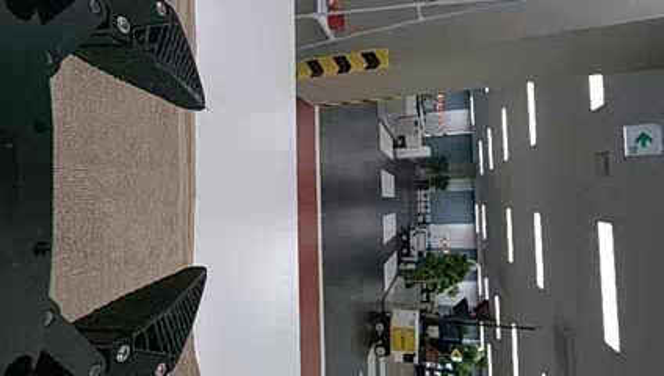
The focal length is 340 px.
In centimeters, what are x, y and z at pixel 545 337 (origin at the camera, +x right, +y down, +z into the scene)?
(344.5, 249.4, 556.1)

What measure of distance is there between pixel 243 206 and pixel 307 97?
2445 mm

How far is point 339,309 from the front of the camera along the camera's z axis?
3.860 metres

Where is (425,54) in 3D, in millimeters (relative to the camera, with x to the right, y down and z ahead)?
(534, -804, 2055)

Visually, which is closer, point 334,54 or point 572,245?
point 334,54

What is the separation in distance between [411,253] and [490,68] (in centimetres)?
748.1

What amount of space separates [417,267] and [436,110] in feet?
14.201

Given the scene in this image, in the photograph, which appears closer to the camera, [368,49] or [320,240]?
[368,49]

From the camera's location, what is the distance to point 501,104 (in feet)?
27.014

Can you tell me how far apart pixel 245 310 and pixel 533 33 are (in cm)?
211.0

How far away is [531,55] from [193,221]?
2.354m

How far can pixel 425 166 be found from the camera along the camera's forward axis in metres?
9.757

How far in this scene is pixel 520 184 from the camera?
23.058 ft

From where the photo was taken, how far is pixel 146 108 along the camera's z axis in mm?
306

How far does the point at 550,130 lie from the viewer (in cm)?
511.5

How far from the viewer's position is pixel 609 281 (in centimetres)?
332.0

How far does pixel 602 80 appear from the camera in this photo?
3.381m

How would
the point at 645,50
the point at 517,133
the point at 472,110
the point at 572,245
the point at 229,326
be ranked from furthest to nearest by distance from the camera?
the point at 472,110 > the point at 517,133 > the point at 572,245 > the point at 645,50 > the point at 229,326

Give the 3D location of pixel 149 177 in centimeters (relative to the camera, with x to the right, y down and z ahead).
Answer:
(-17.2, -0.8, 31.1)

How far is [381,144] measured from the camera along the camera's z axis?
6.932 metres

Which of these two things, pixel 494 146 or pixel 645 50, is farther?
pixel 494 146

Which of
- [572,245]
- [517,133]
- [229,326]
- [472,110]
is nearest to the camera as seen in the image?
[229,326]

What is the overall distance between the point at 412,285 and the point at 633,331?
575.9 centimetres
